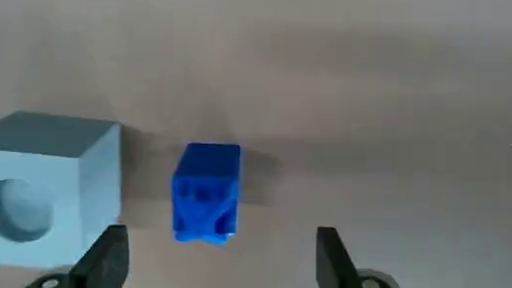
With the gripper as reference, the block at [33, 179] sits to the left.
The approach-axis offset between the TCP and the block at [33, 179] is 4 inches.
